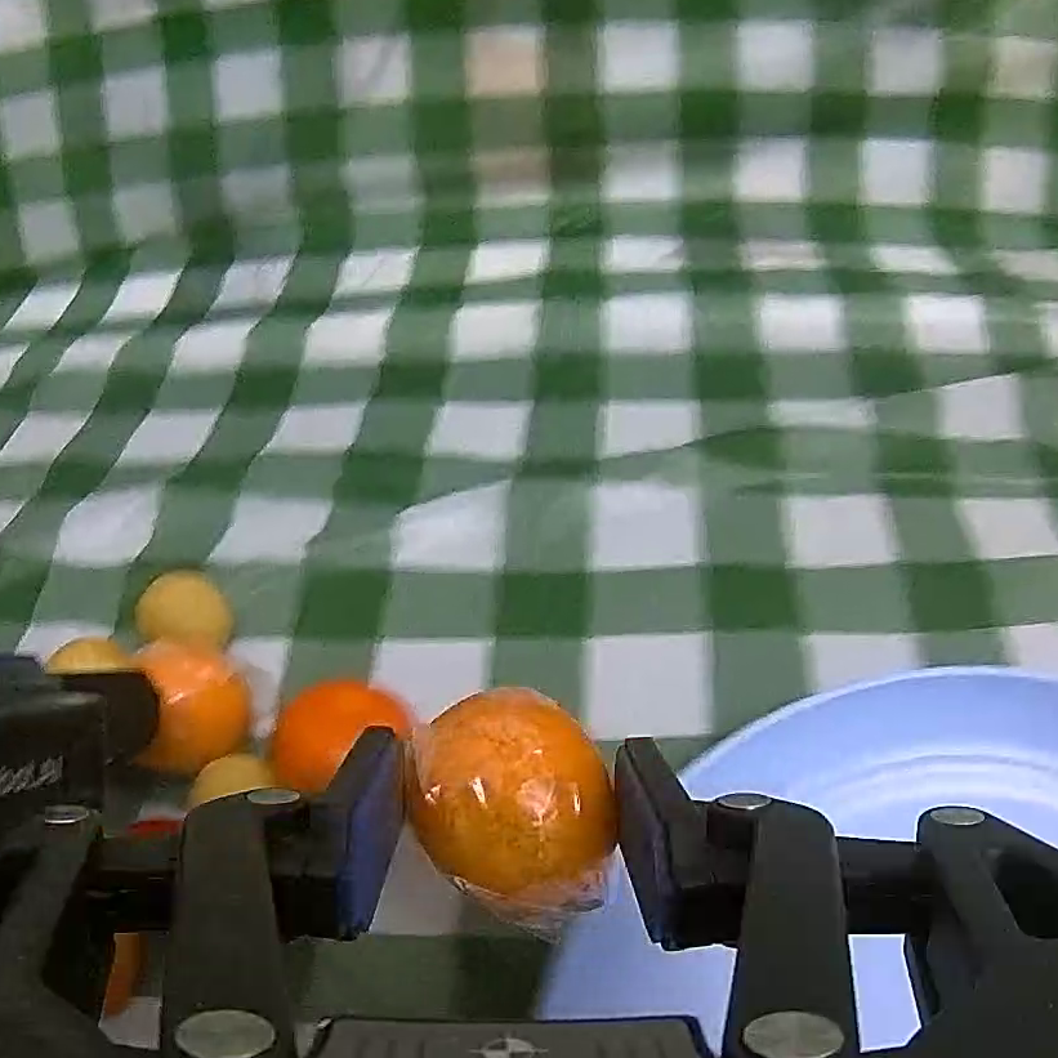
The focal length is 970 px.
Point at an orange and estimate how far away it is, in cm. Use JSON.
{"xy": [322, 722], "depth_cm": 23.2}
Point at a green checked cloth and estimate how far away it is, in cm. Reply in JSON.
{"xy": [673, 199], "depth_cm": 43.1}
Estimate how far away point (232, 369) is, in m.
0.39
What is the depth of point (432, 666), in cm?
27.1
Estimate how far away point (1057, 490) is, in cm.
29.4
